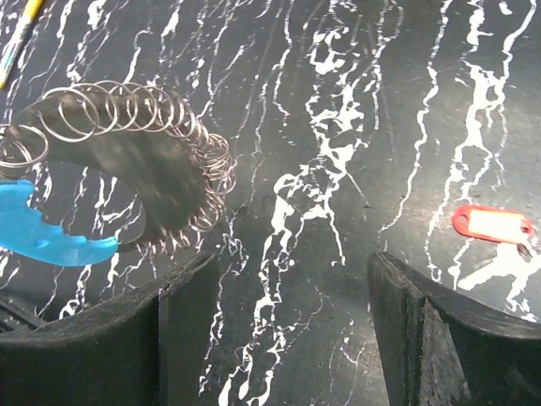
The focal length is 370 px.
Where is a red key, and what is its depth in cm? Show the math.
Position in the image: (491, 225)
Edge pixels: (489, 241), (498, 208)
Apparent size = sqrt((498 - 489)^2 + (241 - 208)^2) = 34 px
True size: about 2.3 cm
Depth = focal length * true size / apparent size = 370 * 2.3 / 34 = 25.0 cm
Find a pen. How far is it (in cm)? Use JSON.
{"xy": [21, 28], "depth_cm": 48.0}
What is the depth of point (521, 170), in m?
0.25
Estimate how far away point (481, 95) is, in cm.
27.0
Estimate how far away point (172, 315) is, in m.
0.09
